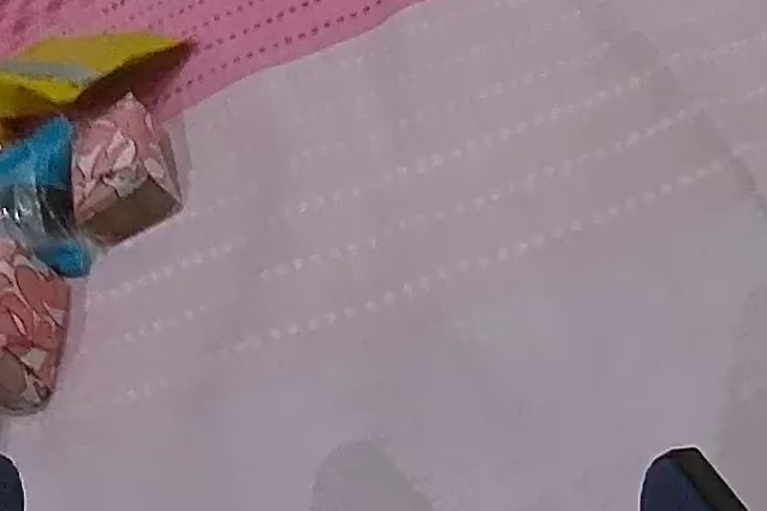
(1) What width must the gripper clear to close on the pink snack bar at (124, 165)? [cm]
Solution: 3.5 cm
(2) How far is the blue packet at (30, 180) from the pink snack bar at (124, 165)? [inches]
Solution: 1.6 in
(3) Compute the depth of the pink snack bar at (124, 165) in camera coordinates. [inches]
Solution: 9.6 in
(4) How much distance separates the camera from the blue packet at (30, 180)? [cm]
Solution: 25.4 cm
